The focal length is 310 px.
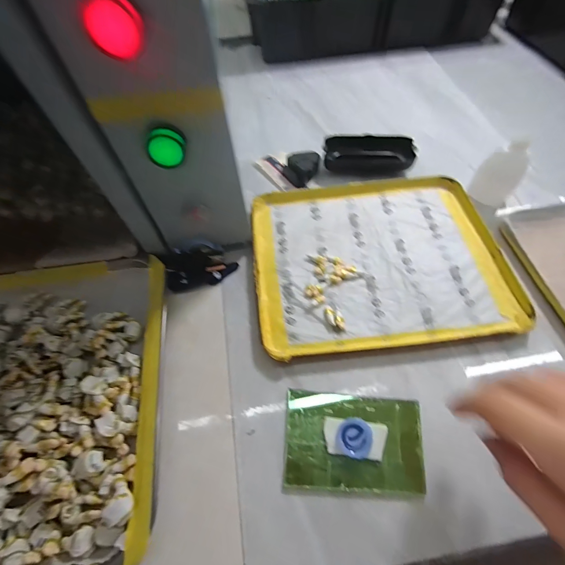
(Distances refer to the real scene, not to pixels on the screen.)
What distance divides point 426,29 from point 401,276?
49.8 cm

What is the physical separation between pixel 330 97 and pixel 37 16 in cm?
41.7

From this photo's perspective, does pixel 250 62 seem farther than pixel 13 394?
Yes

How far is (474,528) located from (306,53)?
666 millimetres

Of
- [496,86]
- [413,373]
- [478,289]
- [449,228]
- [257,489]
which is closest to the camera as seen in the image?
[257,489]

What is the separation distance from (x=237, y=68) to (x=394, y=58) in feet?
0.891

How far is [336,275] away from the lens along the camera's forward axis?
0.313m

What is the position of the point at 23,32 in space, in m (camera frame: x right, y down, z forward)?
(-0.136, -0.131, 0.162)

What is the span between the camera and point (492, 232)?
12.70 inches

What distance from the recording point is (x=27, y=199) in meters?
0.351

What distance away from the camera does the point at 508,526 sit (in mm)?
207

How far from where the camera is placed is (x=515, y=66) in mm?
508

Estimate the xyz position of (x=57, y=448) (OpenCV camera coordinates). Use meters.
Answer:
(-0.169, 0.125, 0.233)

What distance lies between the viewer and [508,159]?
0.317 meters

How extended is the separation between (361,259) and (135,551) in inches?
11.64

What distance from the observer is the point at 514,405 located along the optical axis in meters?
0.155

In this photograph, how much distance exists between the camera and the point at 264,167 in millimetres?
407

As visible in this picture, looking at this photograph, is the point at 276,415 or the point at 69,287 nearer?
the point at 276,415

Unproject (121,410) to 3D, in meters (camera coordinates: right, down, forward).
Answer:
(-0.129, 0.102, 0.246)

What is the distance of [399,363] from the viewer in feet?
0.897

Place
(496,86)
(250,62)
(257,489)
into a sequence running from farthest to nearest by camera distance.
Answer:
1. (250,62)
2. (496,86)
3. (257,489)

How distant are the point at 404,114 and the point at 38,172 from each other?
19.46 inches
